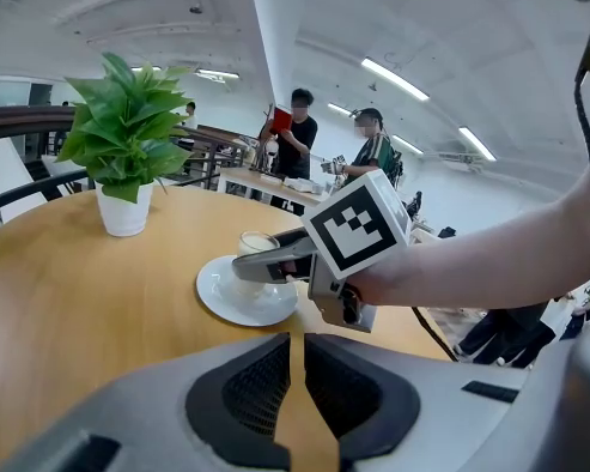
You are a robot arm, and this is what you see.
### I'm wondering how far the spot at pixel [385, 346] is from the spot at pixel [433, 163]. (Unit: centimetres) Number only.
719.0

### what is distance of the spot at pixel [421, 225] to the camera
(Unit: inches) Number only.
198.9

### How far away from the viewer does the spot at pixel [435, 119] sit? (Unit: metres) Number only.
3.347

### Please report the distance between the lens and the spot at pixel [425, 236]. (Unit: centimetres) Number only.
251.9

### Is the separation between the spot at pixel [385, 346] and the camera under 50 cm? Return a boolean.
true

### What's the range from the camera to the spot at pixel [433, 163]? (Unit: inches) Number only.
199.8

